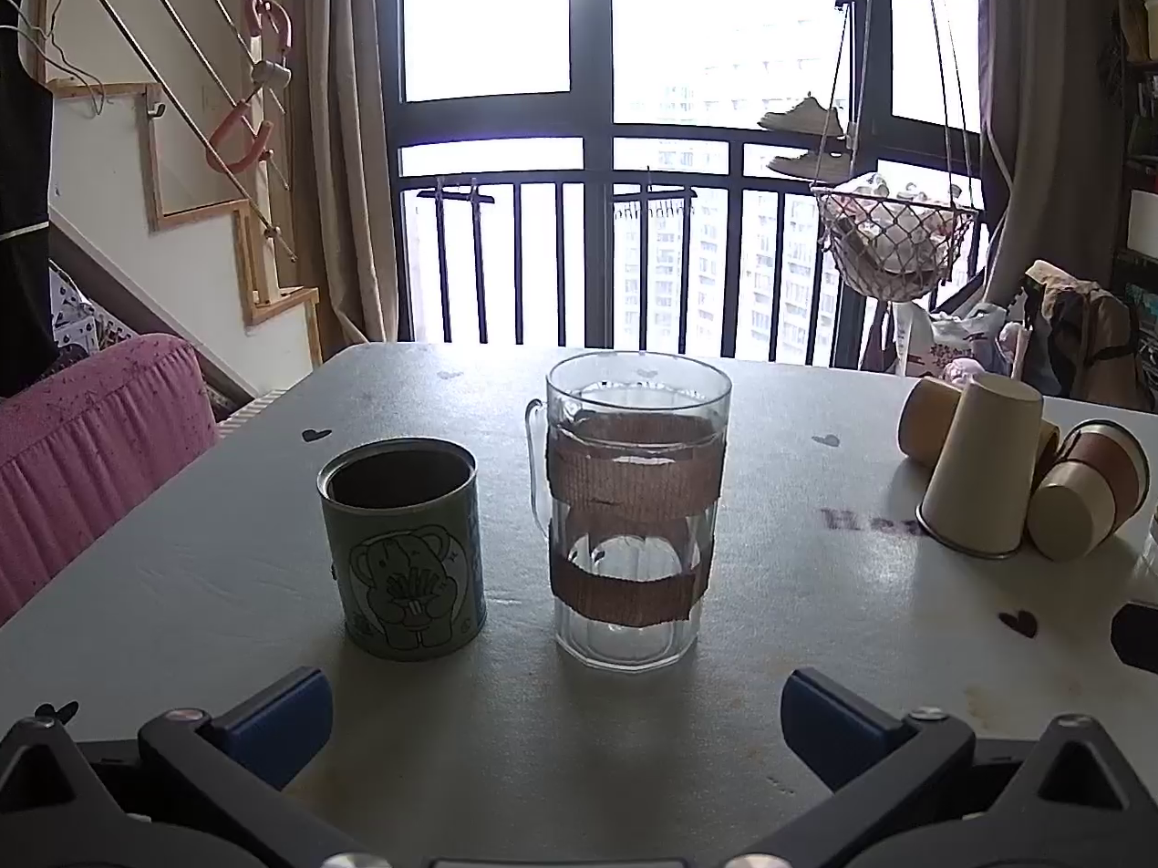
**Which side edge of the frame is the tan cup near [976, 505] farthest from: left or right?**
Left

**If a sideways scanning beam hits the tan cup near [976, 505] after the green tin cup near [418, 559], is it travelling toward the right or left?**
Right

